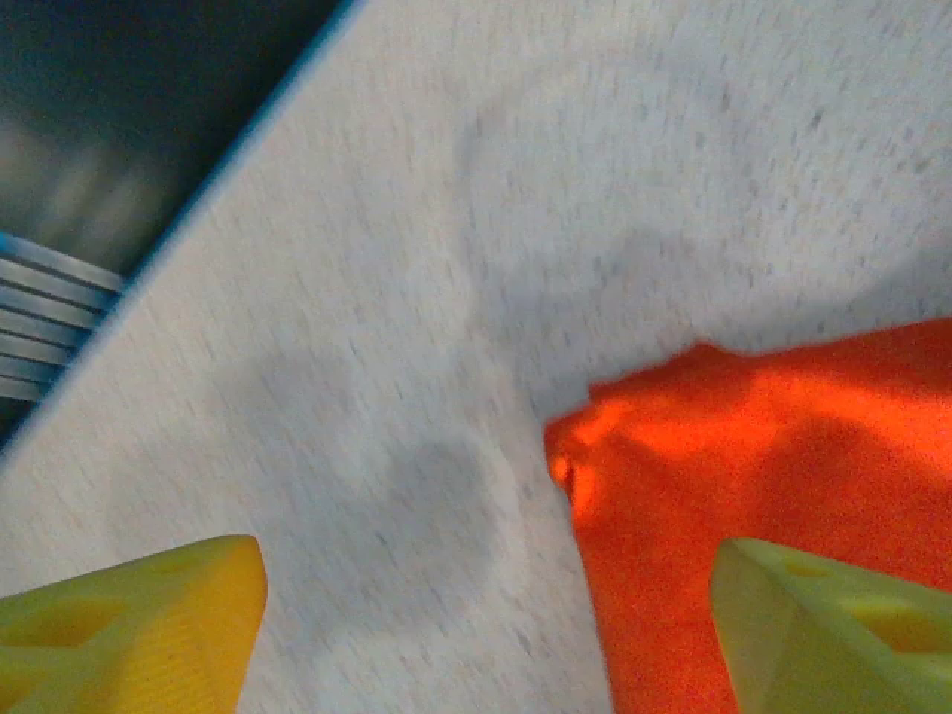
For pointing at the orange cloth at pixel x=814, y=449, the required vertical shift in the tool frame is down.
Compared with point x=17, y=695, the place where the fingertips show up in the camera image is higher.
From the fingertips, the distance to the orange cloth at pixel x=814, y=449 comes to 14.3 centimetres.
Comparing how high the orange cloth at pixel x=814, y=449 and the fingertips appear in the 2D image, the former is higher.
